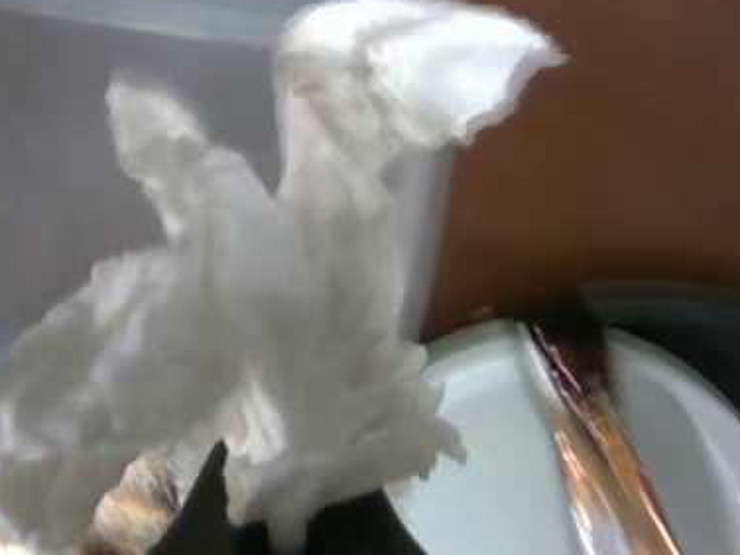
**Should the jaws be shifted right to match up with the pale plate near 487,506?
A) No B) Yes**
B

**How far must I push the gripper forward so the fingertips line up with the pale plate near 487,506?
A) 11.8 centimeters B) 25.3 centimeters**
A

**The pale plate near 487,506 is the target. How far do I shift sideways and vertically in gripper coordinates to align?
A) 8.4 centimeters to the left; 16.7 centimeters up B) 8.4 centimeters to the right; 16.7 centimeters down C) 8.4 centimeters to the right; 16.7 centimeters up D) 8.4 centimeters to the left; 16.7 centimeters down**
B

